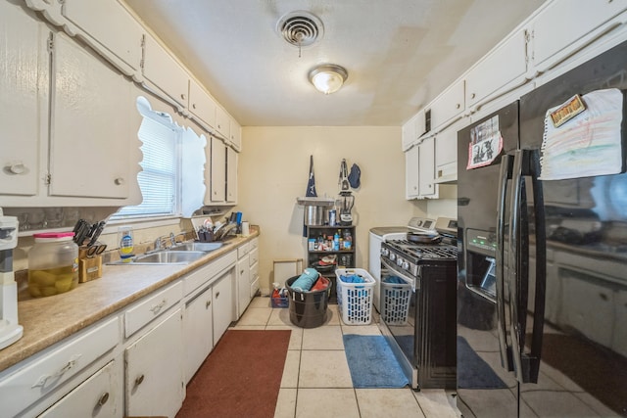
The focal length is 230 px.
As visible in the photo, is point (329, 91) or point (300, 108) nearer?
point (329, 91)

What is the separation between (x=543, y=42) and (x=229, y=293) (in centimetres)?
284

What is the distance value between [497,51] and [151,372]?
9.13 feet

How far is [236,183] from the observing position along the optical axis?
319cm

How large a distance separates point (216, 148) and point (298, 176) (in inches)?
44.9

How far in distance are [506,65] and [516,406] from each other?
1862 millimetres

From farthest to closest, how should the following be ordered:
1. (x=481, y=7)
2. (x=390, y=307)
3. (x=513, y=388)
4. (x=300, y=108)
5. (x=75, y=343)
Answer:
(x=300, y=108)
(x=390, y=307)
(x=481, y=7)
(x=513, y=388)
(x=75, y=343)

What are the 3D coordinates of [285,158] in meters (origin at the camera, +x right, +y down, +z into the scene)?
(-0.40, -0.72, 3.24)

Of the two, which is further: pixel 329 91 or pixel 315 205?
pixel 315 205

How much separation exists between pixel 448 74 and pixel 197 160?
2.46 m

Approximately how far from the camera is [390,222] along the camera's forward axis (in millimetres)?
3260

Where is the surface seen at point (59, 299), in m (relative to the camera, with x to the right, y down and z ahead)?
(-1.03, 0.37, 0.93)

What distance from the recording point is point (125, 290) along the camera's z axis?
103 centimetres

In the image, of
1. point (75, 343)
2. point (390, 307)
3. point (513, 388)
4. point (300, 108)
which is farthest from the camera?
point (300, 108)

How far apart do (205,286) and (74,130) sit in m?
1.17

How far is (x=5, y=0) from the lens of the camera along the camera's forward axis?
2.66 ft

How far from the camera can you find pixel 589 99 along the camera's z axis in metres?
0.68

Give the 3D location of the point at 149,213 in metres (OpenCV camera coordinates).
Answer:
(-1.47, 0.04, 2.05)

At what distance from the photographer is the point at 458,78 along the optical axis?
197 centimetres

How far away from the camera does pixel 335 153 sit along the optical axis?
10.6 feet

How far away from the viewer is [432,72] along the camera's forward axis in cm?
192

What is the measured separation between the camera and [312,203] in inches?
125

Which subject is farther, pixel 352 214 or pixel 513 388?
pixel 352 214
